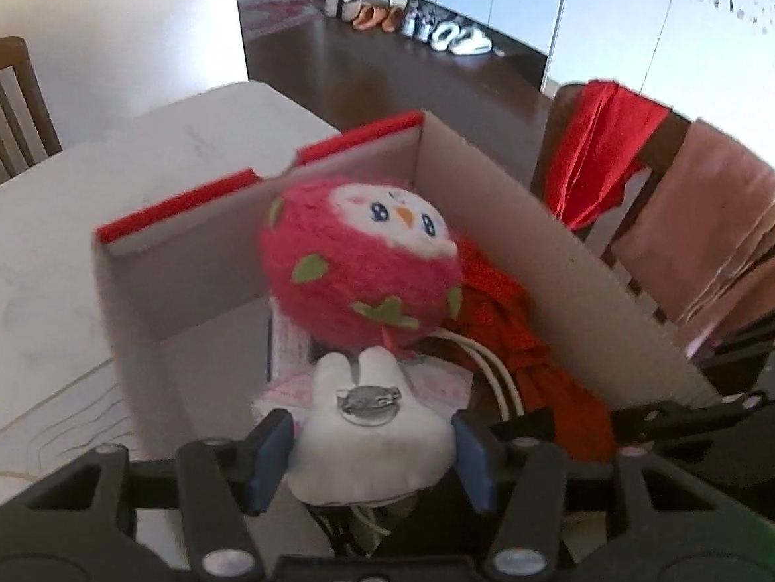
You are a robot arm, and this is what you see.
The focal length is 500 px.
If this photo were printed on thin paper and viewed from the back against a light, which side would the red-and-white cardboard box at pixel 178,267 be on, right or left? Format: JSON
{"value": "right"}
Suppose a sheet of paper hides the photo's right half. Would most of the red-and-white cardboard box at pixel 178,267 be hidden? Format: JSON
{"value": "no"}
